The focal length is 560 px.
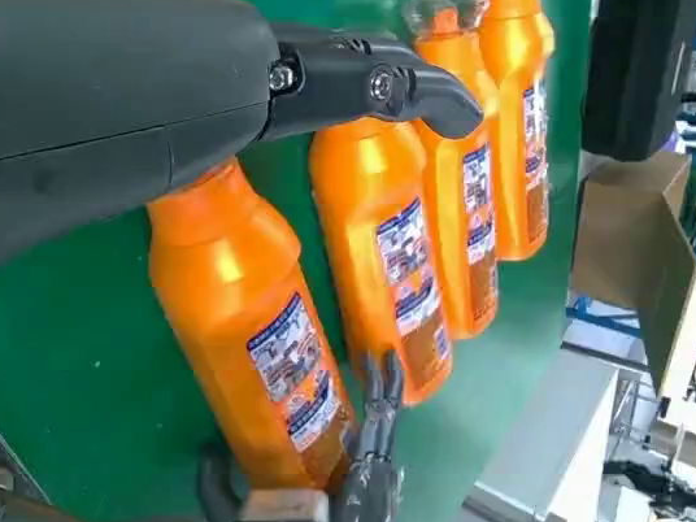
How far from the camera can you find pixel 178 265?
0.932ft

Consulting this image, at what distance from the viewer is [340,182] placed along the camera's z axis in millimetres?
366

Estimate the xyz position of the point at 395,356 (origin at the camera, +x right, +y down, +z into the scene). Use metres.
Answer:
(0.036, 0.073, 0.430)

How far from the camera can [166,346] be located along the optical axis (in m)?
0.347

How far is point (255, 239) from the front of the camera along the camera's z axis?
0.957 feet

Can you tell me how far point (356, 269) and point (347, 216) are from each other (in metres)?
0.044

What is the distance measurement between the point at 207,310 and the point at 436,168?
0.754 feet

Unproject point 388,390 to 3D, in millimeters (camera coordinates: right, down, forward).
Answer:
(31, 98, 425)

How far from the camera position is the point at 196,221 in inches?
10.81

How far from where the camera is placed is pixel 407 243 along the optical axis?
15.79 inches

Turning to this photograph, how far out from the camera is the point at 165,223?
276 millimetres

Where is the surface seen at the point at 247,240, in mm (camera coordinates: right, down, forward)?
(-52, -10, 289)

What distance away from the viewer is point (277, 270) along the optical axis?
0.992 ft

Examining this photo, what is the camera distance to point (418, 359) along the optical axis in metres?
0.451
